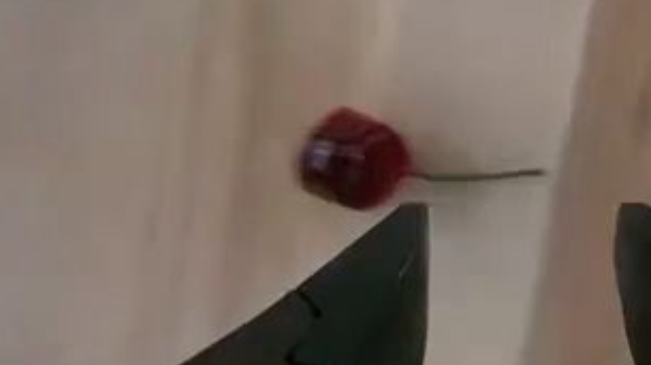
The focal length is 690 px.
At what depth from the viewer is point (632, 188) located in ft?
0.509

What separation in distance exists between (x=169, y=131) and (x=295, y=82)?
2.7 cm

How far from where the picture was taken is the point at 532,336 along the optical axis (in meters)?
0.161

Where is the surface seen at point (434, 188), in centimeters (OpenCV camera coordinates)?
(2.4, 0.1, 15.3)

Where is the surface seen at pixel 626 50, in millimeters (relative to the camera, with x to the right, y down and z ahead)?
(69, -30, 148)

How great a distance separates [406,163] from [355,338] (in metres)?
0.078

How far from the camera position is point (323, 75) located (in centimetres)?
14.6

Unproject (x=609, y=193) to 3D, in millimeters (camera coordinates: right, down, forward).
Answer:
(67, 3, 155)

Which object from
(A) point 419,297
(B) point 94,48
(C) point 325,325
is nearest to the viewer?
(C) point 325,325

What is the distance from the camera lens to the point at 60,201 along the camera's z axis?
149 mm

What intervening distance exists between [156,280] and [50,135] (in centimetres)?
3.5

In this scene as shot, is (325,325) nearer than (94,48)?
Yes

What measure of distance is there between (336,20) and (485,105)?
37mm

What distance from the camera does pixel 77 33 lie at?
0.143m

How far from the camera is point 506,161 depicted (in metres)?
0.152

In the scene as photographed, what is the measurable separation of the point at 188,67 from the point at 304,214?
0.125ft

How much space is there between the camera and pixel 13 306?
6.02 inches

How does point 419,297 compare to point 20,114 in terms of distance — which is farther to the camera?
point 20,114

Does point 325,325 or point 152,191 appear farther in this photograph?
point 152,191

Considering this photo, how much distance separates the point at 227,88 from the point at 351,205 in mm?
35

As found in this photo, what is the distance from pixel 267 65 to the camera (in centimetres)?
14.5

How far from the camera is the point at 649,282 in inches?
3.35

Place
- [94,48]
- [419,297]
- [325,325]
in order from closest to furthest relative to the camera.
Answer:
1. [325,325]
2. [419,297]
3. [94,48]
